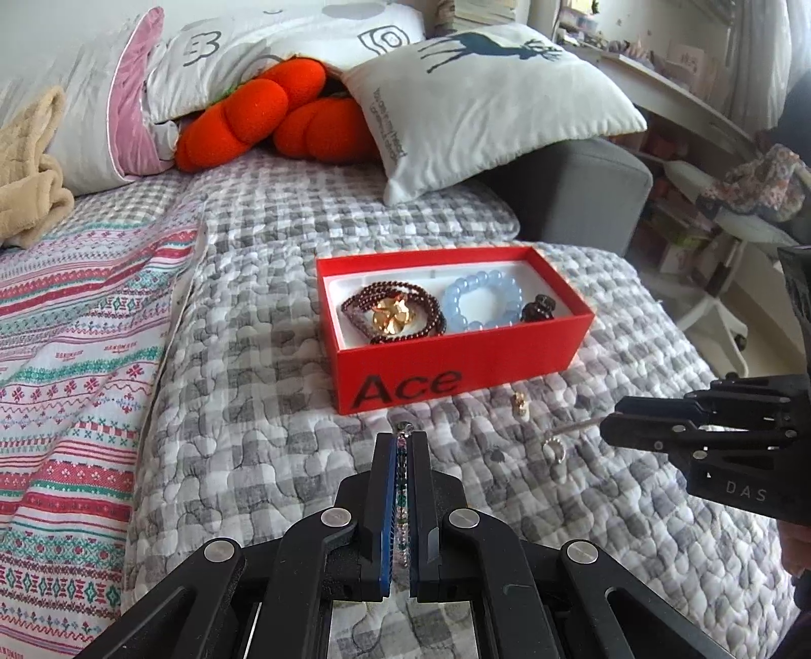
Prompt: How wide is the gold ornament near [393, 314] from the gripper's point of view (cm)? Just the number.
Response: 2.7

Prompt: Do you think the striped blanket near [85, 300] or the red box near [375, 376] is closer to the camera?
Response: red box

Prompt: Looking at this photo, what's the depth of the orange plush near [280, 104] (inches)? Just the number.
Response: 22.3

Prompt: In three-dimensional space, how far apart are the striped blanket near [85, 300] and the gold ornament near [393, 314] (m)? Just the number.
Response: 0.404

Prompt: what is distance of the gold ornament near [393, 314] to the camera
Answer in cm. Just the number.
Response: 24.1

